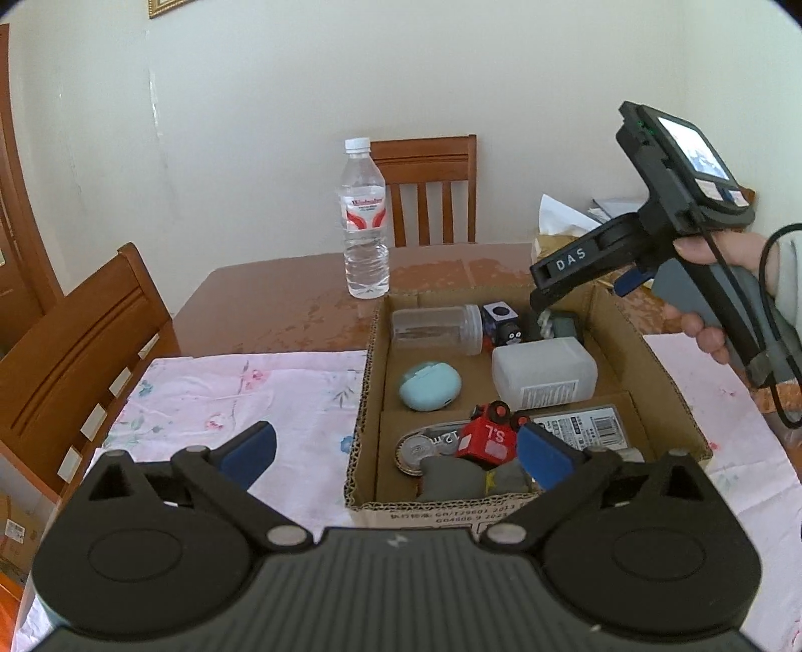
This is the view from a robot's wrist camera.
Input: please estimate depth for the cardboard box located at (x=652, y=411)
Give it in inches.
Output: 10.5in or so.
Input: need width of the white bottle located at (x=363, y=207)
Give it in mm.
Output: Just about 57mm.
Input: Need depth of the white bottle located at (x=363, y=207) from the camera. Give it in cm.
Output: The white bottle located at (x=363, y=207) sits about 45.2cm away.
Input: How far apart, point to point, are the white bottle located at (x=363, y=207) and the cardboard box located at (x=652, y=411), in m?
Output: About 0.396m, straight-line.
